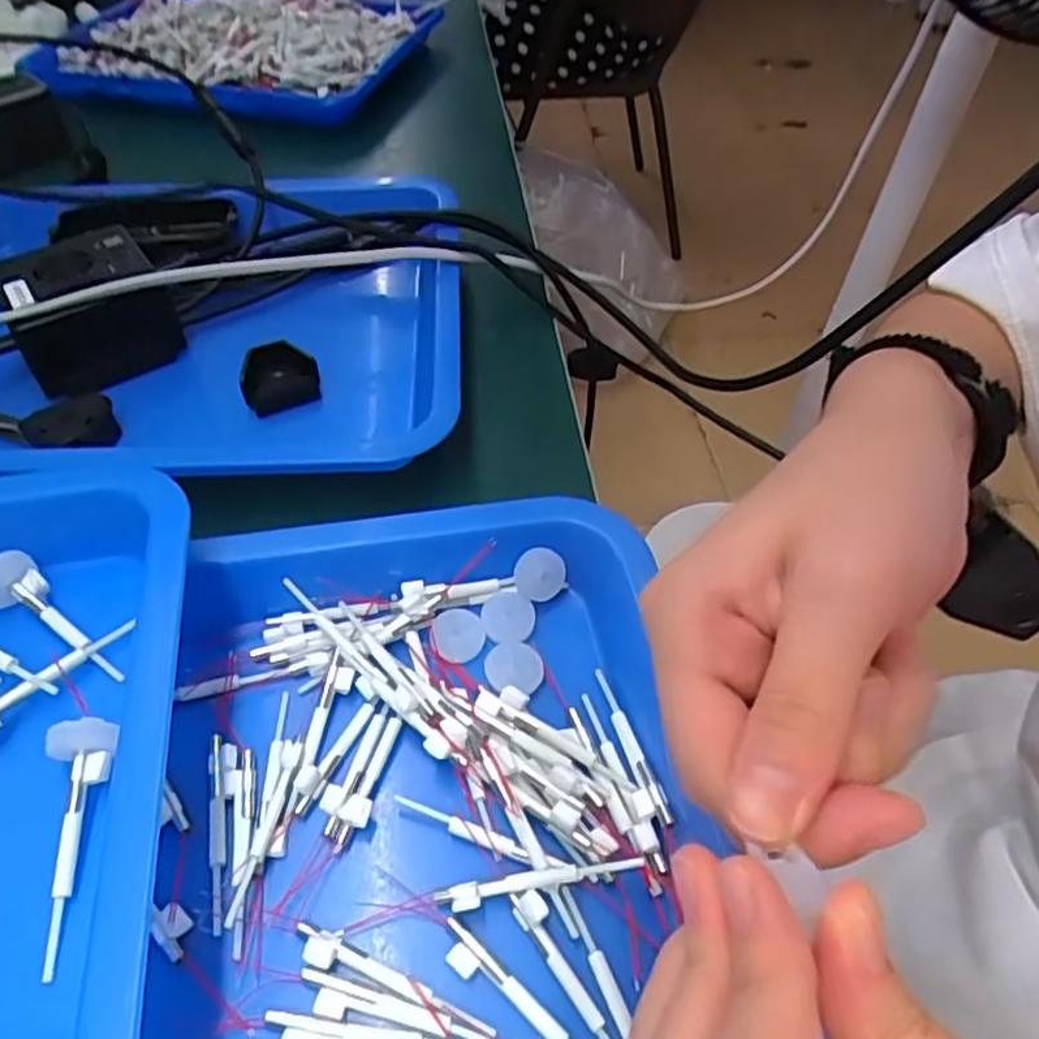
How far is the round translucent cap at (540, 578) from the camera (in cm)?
30.7
